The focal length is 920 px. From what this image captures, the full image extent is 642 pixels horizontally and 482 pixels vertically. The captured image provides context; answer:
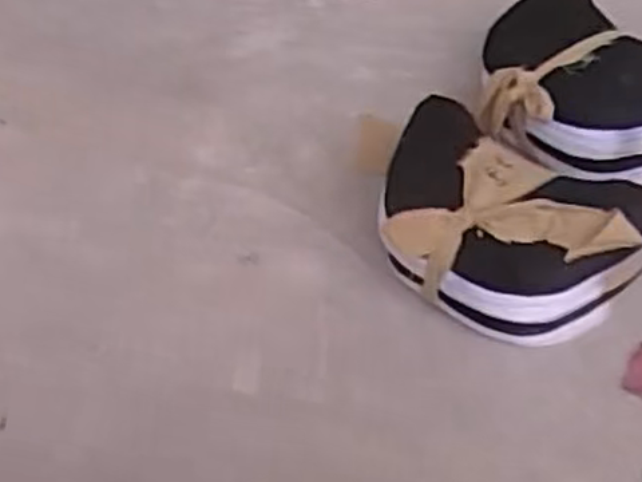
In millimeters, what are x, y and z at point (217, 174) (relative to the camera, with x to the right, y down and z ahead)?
(-132, -84, 1160)

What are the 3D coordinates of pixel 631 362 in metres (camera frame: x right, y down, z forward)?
(0.326, 0.127, 0.988)

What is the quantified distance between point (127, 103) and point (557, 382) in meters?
0.668

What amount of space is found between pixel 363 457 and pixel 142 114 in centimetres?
56.8

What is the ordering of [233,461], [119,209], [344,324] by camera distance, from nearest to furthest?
[233,461]
[344,324]
[119,209]

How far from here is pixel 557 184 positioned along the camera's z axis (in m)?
0.996

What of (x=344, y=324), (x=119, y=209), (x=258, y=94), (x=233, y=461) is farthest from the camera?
(x=258, y=94)

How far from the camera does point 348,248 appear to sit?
1090 mm

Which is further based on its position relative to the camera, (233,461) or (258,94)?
(258,94)

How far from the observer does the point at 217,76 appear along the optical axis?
1.275 meters

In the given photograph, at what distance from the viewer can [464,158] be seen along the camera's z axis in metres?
1.008

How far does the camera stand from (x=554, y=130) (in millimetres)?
1097

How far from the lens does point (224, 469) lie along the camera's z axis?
914mm

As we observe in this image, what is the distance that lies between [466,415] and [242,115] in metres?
0.515

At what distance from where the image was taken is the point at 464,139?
1031 mm

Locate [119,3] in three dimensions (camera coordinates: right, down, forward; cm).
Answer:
(-31.0, -36.5, 139.4)

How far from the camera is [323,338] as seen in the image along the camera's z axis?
3.303ft

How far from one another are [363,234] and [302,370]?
0.652 feet

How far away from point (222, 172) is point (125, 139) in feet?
0.472

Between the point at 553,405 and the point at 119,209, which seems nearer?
the point at 553,405

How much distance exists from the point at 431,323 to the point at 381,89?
38.8 cm

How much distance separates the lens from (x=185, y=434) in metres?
0.935

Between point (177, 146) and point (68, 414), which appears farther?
point (177, 146)
